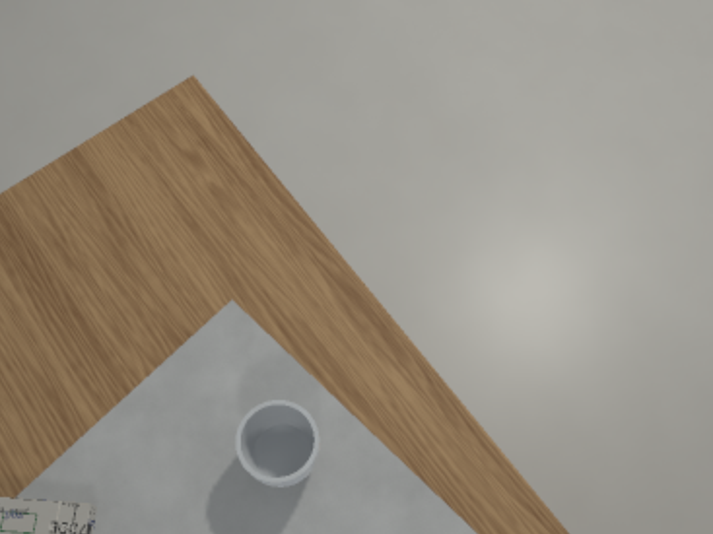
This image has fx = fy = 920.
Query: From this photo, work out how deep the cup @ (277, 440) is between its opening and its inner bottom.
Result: 4.0 centimeters
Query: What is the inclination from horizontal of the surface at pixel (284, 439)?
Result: 0 deg
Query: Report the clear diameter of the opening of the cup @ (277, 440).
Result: 5.4 centimeters
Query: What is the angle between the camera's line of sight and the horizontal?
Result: 66 deg
